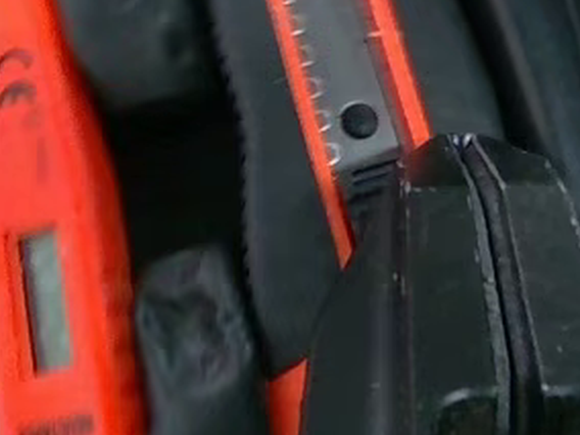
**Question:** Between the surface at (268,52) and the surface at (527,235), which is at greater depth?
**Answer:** The surface at (268,52)

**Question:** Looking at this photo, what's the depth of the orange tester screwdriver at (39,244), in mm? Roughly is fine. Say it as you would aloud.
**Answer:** One hundred two millimetres

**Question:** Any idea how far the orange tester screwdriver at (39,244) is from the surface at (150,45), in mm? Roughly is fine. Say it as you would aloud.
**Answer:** Twenty-eight millimetres

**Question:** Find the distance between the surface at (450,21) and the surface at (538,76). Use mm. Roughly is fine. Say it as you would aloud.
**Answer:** Fourteen millimetres

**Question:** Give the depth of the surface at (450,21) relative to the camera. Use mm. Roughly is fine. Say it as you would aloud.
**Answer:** One hundred five millimetres

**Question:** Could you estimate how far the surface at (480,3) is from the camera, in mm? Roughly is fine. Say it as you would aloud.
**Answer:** One hundred four millimetres

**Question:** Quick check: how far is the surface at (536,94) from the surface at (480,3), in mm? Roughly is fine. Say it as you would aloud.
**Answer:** Fifteen millimetres

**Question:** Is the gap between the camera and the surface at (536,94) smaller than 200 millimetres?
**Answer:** Yes

